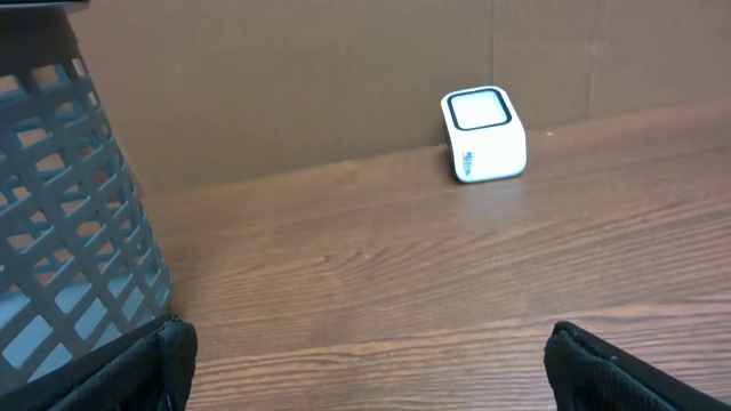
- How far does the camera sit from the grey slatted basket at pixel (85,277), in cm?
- Roughly 24.1 centimetres.
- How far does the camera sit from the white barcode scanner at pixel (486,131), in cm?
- Roughly 46.0 centimetres.
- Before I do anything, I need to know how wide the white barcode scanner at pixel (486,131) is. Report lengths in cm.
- Around 9.0 centimetres across.
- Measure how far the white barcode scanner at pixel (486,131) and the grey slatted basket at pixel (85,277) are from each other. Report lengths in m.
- I'd say 0.422 metres.
